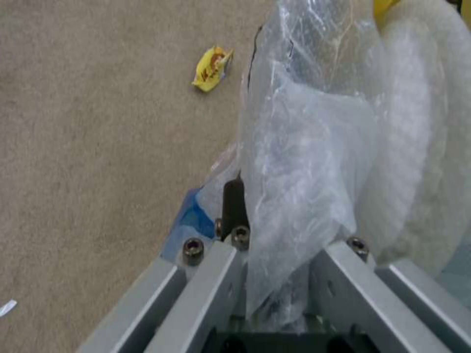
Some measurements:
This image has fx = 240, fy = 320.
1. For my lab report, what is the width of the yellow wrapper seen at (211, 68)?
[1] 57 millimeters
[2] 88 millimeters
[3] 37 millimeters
1
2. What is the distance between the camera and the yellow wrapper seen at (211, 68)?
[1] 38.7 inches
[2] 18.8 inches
2
